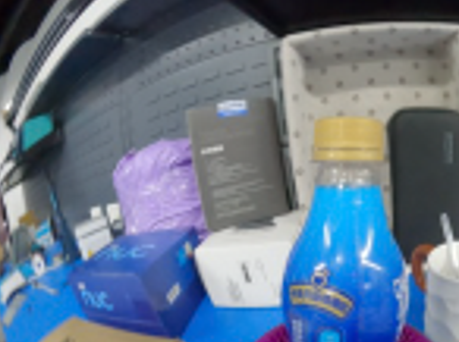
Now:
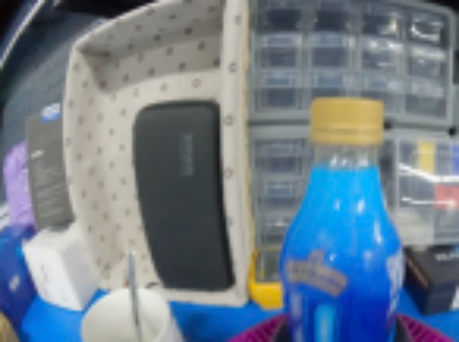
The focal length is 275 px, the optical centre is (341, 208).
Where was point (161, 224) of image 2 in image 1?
[418, 204]
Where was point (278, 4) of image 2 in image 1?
out of view
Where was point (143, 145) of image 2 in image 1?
[408, 140]
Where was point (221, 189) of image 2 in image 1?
out of view
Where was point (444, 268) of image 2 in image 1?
out of view
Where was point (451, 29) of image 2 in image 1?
out of view
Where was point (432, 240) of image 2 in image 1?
out of view
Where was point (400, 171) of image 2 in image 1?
out of view
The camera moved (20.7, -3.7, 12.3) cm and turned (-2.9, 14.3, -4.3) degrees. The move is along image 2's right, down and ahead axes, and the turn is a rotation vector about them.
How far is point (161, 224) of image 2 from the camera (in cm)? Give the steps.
Match in image 1: (418, 204)
Lens distortion: too large to triangulate
Depth by eye: about 25.2 cm
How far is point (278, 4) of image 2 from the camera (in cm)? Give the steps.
Match in image 1: out of view, so can't triangulate
Depth by eye: about 27.0 cm
